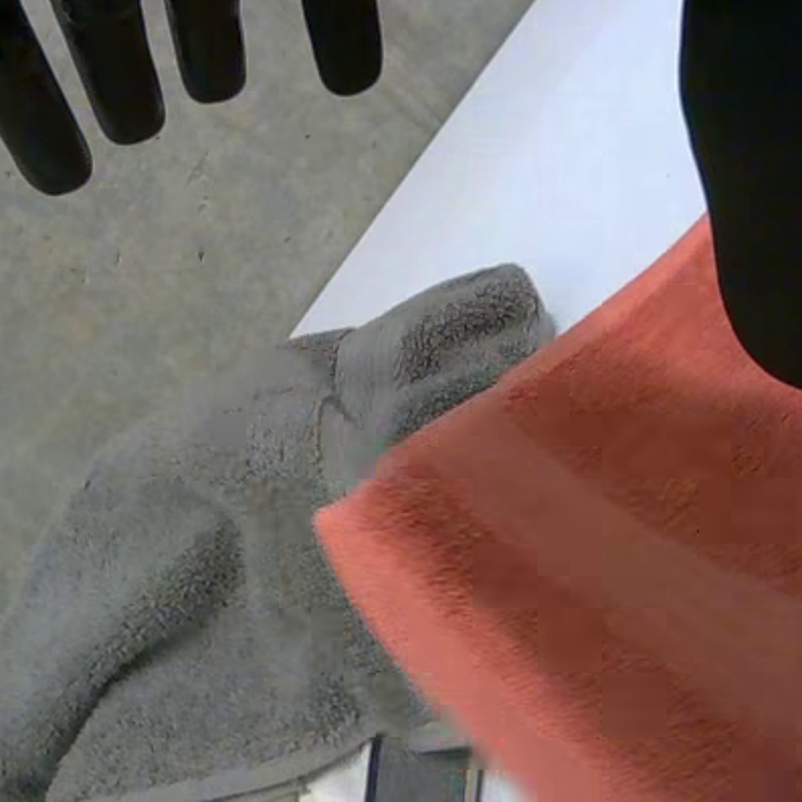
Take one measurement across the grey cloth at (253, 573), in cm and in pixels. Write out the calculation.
Physical size ≈ 14.3 cm
Endpoints: (172, 409), (344, 754)
Size in pixels = √((344 - 172)² + (754 - 409)²) = 385 px
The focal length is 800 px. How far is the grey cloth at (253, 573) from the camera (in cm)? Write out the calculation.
Distance from the camera = focal length × physical size / size in pixels = 800 × 14.3 / 385 = 29.7 cm
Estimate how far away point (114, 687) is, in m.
0.311
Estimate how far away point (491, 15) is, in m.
0.681
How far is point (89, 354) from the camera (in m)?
0.634
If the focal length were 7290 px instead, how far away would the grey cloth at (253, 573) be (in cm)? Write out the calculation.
Distance from the camera = focal length × physical size / size in pixels = 7290 × 14.3 / 385 = 270.8 cm
